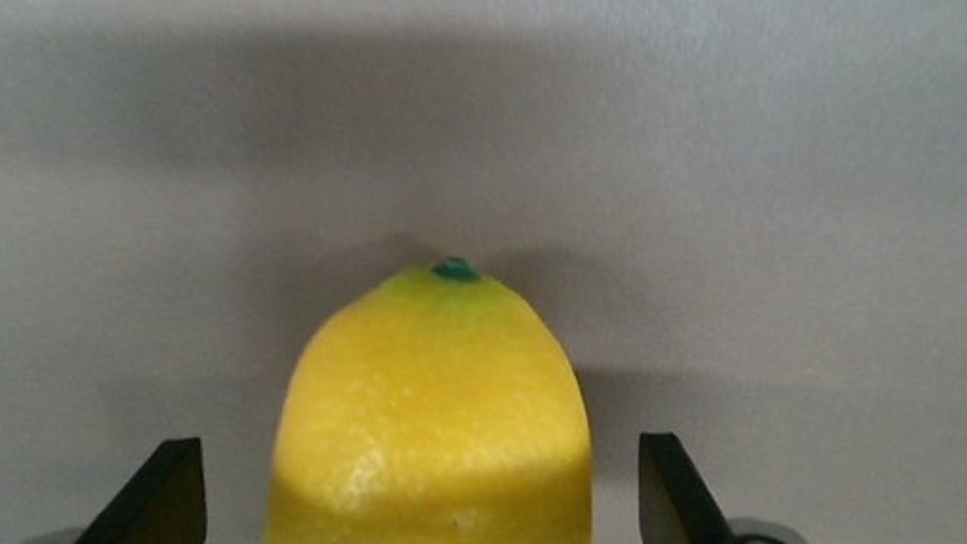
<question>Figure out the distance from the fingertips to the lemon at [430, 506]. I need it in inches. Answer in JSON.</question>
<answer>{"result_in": 2}</answer>
